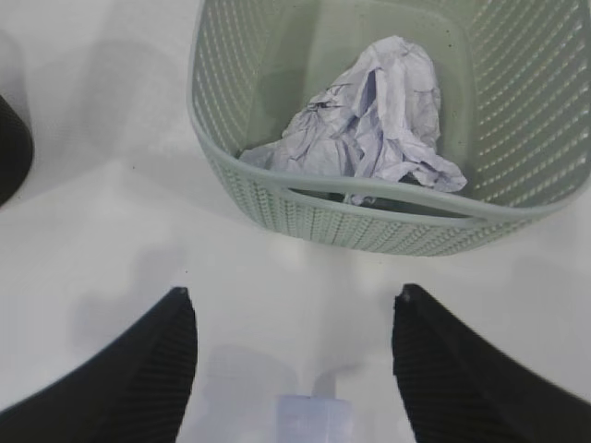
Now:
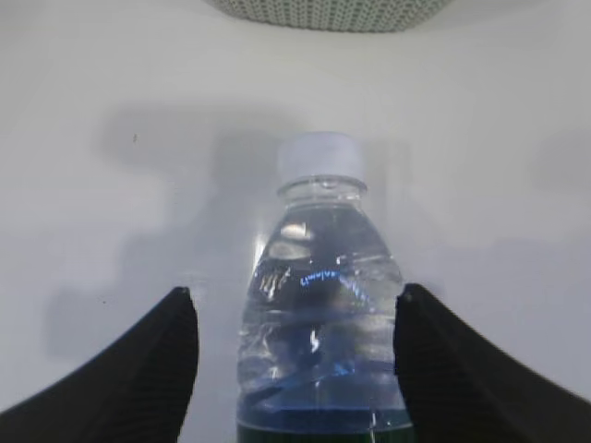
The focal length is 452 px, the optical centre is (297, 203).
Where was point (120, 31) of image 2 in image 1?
[163, 237]
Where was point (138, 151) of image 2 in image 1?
hidden
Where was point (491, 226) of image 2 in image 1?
out of view
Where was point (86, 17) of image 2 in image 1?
[132, 221]
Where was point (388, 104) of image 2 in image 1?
hidden
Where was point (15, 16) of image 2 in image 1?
[65, 215]
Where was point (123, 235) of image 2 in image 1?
out of view
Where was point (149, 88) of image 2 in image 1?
hidden
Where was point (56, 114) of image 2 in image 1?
[95, 323]
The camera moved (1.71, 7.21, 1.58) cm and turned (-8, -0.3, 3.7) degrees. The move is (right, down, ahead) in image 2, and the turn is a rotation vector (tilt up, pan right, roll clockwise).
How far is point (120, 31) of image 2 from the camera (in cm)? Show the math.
Match in image 1: (163, 237)
Lens distortion: small
Without the rotation = (163, 237) rotated by (8, 0.3, -3.7) degrees = (166, 182)
Shift in y = 182 - 31 = 151 px
Pixels from centre = 182 - 203 = -21 px
Depth = (focal length * move down - pixels from centre * move ahead) / shift = (452 * 7.21 - (-21) * 1.58) / 151 = (3258.92 - (-33.18)) / 151 = 3292.1 / 151 = 21.8 cm
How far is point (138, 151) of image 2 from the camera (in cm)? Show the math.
Match in image 1: hidden, so can't triangulate
Depth by eye ~ 20.1 cm
